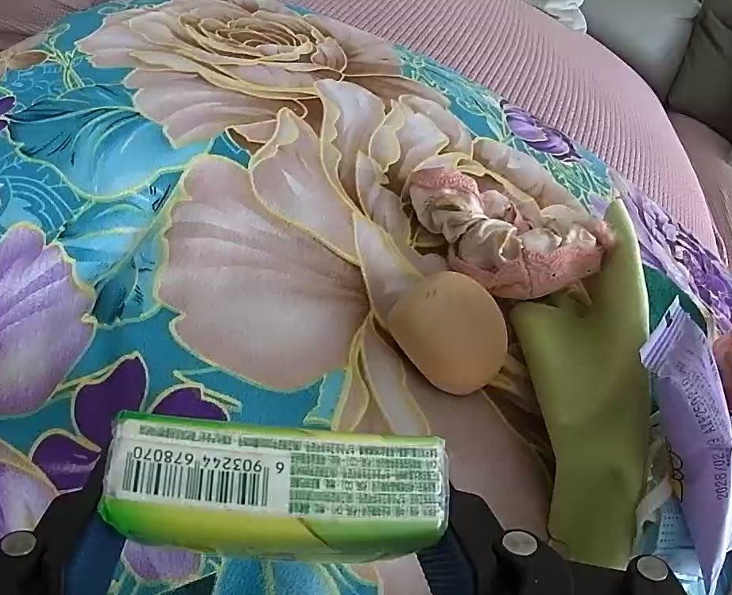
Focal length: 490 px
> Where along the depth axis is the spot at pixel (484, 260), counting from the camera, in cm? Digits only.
21.1
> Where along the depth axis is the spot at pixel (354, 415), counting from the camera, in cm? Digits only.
17.2
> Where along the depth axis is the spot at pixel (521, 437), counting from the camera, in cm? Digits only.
18.9
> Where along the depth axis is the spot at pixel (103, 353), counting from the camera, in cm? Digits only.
14.9
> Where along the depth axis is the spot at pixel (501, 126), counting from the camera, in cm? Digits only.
32.9
